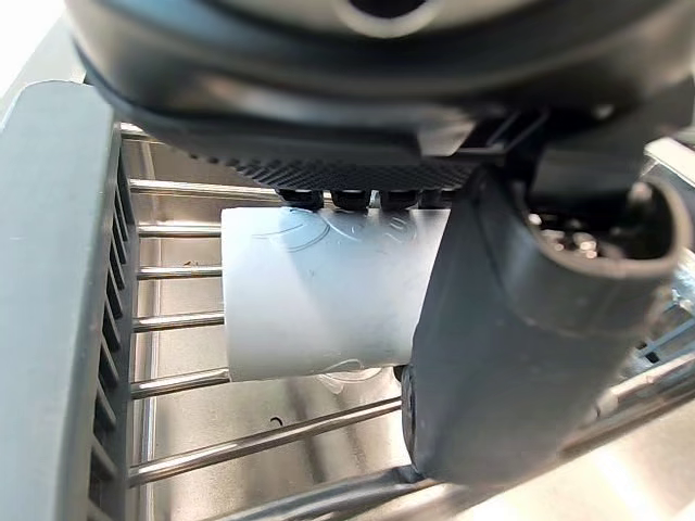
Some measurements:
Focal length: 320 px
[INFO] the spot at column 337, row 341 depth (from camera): 10.7 cm
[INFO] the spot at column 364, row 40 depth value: 4.0 cm
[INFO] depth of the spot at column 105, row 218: 10.4 cm
